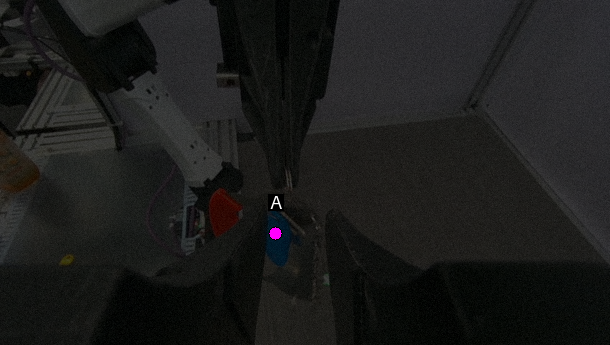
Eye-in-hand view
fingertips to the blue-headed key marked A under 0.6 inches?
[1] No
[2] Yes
1
